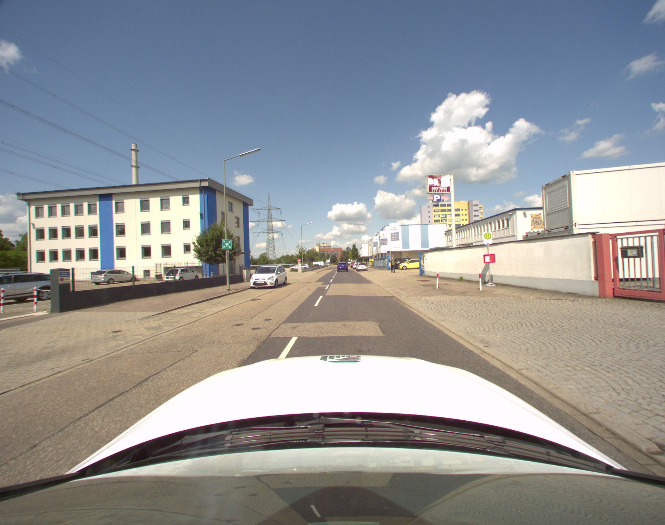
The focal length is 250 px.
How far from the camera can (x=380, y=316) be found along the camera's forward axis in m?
7.34

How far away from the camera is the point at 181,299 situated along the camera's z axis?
12.6 m

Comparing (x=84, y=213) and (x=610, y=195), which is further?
(x=84, y=213)

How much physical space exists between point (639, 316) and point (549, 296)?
3102mm

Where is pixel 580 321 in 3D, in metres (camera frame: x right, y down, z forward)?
(5.66, 1.32, 5.58)

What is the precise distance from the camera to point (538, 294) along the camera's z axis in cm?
926

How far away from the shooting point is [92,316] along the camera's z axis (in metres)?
8.95

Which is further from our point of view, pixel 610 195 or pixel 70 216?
pixel 70 216

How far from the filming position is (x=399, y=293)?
488 inches

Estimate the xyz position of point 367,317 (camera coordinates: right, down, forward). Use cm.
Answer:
(102, 158, 723)

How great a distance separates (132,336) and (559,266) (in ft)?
45.4

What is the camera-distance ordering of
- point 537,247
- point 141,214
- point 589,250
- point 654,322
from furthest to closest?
point 141,214 → point 537,247 → point 589,250 → point 654,322

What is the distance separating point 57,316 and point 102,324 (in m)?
2.95

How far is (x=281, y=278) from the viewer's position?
1915 cm

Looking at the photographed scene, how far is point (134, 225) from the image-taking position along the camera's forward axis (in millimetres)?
32836

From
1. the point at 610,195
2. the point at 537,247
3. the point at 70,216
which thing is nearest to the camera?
the point at 537,247

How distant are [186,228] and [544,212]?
38.7 meters

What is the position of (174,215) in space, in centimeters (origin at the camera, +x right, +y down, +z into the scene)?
(-2008, -597, 3210)

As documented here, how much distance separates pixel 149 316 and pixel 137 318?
362 mm

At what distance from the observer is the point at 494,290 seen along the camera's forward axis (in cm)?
1060

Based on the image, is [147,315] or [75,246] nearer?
[147,315]

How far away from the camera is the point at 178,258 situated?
105 ft

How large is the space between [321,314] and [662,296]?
30.9 feet
